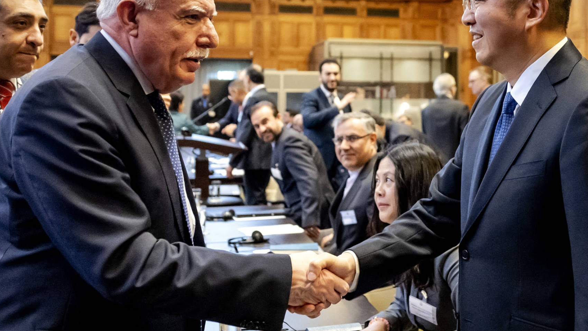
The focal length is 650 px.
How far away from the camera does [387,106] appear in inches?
509

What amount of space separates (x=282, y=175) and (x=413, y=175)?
2832 millimetres

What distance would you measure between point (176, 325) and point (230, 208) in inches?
165

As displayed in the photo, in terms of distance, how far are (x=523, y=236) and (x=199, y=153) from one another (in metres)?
5.49

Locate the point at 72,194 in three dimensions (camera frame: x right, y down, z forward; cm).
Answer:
(-40, 5, 120)

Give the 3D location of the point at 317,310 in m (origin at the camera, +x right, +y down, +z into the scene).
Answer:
(0.06, 0.37, 1.64)

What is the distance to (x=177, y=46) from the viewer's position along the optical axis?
1.43 m

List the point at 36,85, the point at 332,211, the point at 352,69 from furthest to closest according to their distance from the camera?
the point at 352,69 > the point at 332,211 > the point at 36,85

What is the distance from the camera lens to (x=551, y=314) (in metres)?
1.27

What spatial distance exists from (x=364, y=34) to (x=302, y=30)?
4.30 feet

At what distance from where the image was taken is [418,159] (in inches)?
103

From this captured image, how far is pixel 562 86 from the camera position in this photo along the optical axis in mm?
1327

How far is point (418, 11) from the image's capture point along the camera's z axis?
1362 cm

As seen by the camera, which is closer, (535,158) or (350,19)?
(535,158)

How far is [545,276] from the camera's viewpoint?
1278 mm

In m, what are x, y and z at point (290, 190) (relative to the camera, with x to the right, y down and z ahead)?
(-0.03, 0.21, 5.40)

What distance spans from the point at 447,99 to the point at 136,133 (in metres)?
6.50

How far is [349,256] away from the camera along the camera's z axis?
5.77 ft

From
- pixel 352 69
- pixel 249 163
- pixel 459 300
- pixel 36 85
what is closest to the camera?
pixel 36 85

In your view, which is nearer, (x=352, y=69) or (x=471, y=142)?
(x=471, y=142)

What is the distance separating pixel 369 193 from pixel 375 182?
966 mm

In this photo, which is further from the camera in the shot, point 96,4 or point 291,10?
point 291,10

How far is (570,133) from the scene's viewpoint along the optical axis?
123 centimetres
